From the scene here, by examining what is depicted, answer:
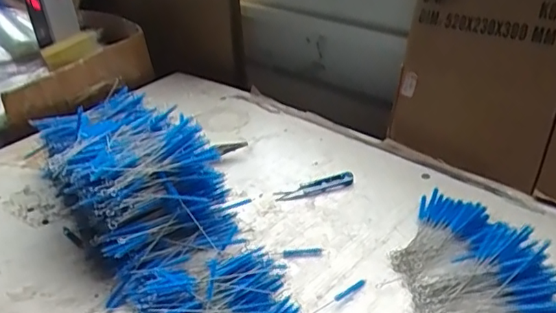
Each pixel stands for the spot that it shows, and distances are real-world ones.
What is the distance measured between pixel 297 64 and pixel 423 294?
67.6 cm

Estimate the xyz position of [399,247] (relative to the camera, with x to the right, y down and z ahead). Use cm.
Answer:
(13.3, 10.0, 58.1)

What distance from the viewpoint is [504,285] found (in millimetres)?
500

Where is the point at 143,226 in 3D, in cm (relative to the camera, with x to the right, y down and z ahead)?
(-14.3, 7.5, 56.3)

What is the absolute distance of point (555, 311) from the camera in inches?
19.01

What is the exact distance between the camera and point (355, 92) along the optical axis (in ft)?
3.293

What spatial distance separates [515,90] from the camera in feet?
2.148

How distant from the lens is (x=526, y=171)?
649 mm

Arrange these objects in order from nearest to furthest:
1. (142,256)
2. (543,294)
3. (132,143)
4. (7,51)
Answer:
(543,294) < (142,256) < (132,143) < (7,51)

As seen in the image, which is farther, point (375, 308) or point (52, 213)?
point (52, 213)

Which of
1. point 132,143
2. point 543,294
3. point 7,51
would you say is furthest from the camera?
point 7,51

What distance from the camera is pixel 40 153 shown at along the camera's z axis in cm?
72.5

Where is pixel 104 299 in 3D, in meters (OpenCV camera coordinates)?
(-0.176, 0.146, 0.538)

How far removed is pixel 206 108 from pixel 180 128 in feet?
0.954

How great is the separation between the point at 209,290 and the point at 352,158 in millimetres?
319

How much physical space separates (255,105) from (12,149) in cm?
40.4

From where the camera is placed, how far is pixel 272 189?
69.3 centimetres

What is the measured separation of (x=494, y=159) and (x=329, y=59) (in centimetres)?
38.1

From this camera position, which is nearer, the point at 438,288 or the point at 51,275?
the point at 438,288

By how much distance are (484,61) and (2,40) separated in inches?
35.28

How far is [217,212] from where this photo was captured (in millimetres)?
608

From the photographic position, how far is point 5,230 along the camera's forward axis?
0.660 meters

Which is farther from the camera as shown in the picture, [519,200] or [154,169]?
[519,200]
